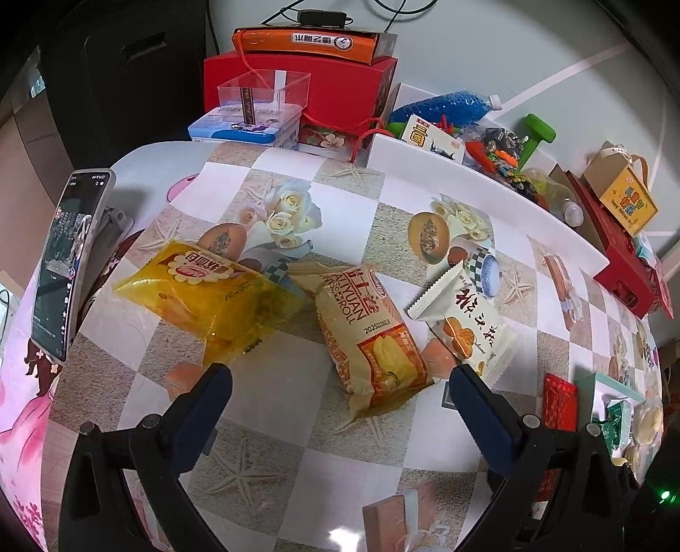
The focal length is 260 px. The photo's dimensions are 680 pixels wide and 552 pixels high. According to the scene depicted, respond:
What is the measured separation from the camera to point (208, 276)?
130 mm

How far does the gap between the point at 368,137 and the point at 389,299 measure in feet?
0.780

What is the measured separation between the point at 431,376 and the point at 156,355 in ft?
0.604

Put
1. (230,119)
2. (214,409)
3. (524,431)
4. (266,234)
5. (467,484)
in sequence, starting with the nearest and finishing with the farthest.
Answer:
1. (524,431)
2. (214,409)
3. (467,484)
4. (266,234)
5. (230,119)

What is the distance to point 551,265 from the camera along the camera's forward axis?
0.235m

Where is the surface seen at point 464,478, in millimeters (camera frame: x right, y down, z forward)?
(88, 131, 133)

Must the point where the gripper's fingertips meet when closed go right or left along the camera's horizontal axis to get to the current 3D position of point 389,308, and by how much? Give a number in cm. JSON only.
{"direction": "right", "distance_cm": 3.0}

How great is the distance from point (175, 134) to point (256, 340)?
0.387 metres

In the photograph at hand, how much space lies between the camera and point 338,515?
0.380 feet

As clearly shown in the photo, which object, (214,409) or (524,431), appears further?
(214,409)

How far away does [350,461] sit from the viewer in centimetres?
13.5

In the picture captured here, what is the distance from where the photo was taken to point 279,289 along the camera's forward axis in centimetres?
15.7

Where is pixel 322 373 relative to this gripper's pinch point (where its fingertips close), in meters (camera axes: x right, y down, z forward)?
(-0.010, 0.016, 0.029)

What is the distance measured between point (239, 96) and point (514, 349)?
0.411 m

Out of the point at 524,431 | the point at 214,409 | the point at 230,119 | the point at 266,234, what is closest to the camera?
the point at 524,431

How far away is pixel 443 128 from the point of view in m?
0.351

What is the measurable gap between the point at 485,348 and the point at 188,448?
0.186 metres

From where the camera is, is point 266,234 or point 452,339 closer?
point 452,339

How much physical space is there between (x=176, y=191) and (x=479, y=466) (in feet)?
1.182

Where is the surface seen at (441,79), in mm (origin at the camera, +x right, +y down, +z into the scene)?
(210, -434, 369)

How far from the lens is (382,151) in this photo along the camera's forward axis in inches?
10.17

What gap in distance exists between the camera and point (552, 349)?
0.193 meters

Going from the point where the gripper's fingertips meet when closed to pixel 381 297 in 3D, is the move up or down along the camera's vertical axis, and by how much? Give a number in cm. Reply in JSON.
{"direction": "up", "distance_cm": 3.2}

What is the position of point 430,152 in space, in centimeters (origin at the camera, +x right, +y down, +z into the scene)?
(10.0, -15.2, 24.4)

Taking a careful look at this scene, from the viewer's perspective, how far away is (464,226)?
0.747 ft

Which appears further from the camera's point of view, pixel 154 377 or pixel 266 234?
pixel 266 234

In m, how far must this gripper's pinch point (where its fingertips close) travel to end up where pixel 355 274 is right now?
0.049
